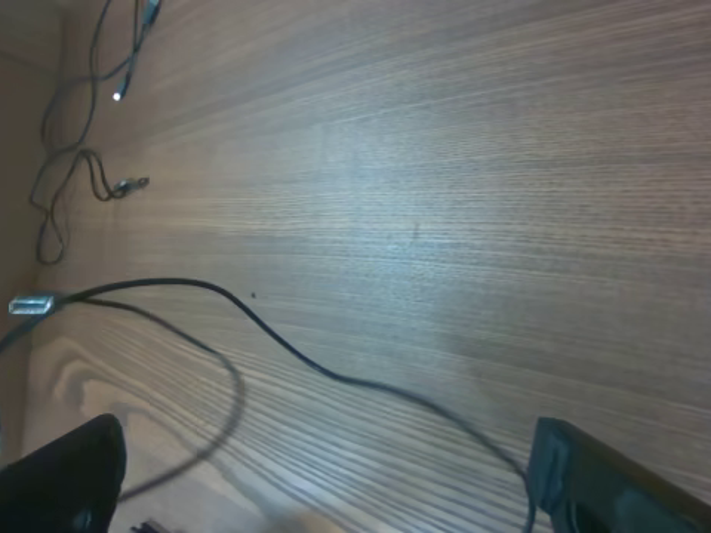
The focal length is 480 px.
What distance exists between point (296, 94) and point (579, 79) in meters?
0.250

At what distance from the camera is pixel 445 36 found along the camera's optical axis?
1.206 ft

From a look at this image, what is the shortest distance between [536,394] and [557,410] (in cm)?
1.5

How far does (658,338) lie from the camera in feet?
0.909

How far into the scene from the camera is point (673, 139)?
27.9 cm

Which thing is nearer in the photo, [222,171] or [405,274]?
[405,274]

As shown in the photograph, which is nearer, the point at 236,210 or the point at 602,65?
the point at 602,65

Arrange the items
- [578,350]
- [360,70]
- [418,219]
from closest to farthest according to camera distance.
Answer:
1. [578,350]
2. [418,219]
3. [360,70]

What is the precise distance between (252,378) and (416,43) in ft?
1.096

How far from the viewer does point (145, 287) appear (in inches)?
23.10

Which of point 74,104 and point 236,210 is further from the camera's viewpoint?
point 74,104

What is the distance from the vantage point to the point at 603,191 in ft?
0.978

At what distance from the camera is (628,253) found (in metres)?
0.288

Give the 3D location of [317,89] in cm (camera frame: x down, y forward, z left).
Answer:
(-16.3, 44.0, 3.5)

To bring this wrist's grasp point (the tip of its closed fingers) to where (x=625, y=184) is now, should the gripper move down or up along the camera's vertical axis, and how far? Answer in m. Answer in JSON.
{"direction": "up", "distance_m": 0.084}

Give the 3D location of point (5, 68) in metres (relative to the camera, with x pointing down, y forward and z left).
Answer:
(-0.313, 0.728, 0.555)

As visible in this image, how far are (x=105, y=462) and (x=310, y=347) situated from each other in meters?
0.343

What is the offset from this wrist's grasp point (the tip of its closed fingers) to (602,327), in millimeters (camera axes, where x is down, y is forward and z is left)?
(2, 199, -152)

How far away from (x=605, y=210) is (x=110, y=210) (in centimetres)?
60.9

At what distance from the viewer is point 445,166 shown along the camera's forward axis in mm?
361

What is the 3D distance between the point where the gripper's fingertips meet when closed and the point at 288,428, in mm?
363

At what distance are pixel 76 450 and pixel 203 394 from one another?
464 mm

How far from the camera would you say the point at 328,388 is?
0.411m

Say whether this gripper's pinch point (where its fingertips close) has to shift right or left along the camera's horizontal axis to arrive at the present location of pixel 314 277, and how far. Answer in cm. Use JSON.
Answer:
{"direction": "left", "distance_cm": 3.2}

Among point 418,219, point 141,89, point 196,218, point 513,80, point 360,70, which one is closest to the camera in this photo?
point 513,80

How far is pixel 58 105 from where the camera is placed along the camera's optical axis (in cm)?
77.8

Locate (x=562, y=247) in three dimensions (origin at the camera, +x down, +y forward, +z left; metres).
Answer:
(-0.012, 0.310, -0.131)
